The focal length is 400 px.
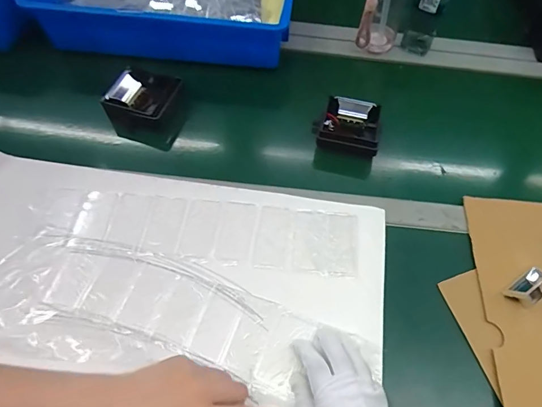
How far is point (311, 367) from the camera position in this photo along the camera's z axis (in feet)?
1.317

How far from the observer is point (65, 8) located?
2.263ft

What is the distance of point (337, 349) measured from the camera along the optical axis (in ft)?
1.395

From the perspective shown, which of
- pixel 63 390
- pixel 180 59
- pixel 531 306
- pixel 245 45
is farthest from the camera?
pixel 180 59

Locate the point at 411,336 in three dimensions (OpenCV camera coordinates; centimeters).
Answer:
(16.4, 15.4, 45.6)

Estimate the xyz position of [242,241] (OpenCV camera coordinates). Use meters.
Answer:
(-0.036, 0.048, 0.522)

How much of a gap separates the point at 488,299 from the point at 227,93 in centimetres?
52.3

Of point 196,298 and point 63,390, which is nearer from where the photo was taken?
point 63,390

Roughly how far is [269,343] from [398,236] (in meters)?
0.214

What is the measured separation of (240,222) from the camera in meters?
0.537

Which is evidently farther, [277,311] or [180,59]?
[180,59]

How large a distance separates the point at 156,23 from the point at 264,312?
19.37 inches

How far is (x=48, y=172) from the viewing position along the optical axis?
61.3cm

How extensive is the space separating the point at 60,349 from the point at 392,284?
0.386 metres

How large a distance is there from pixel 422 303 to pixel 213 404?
0.853 ft

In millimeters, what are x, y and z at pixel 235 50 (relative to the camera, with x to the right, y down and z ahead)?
(-61, -267, 684)

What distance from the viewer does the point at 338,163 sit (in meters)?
0.632

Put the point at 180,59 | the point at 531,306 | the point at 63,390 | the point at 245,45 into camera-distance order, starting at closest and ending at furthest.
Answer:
the point at 63,390 → the point at 531,306 → the point at 245,45 → the point at 180,59

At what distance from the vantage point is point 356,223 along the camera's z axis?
0.524 m

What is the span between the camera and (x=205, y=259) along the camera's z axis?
1.693ft

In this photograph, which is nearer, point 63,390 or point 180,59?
point 63,390

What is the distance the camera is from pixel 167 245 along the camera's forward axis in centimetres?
53.1

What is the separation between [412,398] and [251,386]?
174mm
